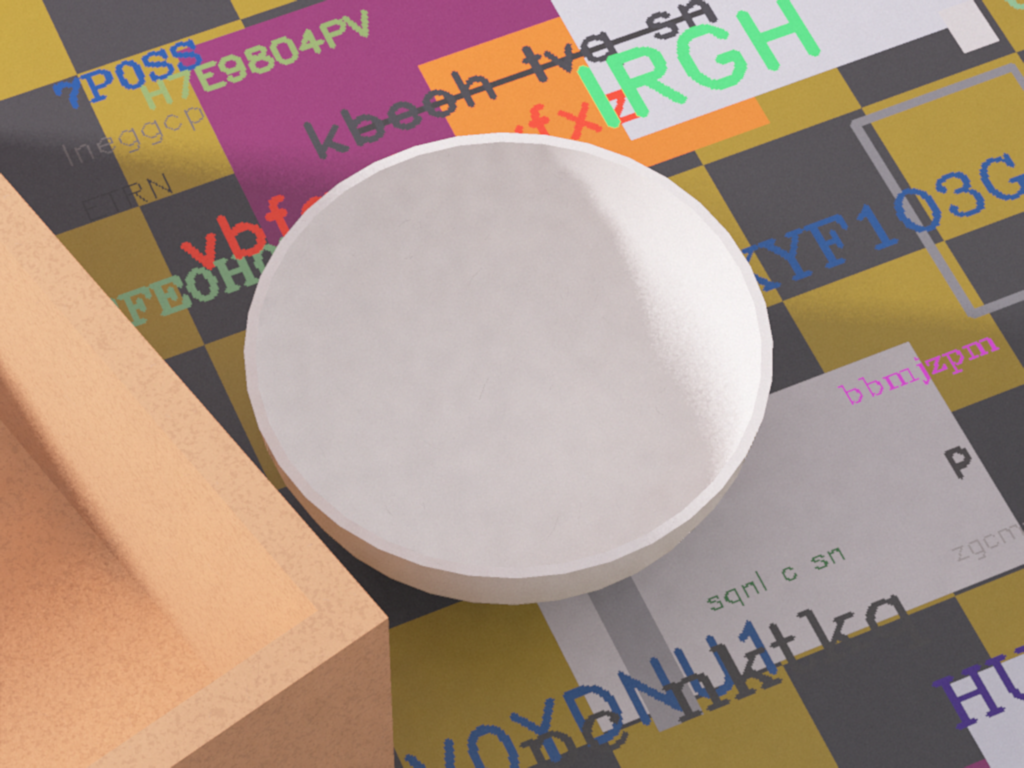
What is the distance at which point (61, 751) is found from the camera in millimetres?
887

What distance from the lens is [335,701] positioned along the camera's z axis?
791 mm

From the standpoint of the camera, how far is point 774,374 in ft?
3.136

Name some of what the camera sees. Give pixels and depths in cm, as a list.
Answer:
- bowl (508, 366): 95.1 cm

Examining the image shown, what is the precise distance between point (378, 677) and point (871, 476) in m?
0.198

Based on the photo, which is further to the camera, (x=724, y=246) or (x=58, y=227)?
(x=58, y=227)

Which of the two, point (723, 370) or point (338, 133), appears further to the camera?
point (338, 133)

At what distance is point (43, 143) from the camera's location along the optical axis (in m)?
0.996

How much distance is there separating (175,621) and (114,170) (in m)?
0.159

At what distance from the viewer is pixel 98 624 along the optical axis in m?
0.907

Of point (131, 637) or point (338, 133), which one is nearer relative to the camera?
point (131, 637)

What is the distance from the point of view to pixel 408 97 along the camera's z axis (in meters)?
1.007

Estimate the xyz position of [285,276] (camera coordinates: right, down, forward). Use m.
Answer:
(-0.062, -0.029, 0.908)

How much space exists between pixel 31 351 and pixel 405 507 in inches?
4.69

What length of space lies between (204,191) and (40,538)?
0.126 m

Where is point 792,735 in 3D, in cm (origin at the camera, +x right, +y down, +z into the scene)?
(7.5, 9.4, 89.5)

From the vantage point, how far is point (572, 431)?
940 mm

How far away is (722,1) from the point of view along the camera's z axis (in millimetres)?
1028
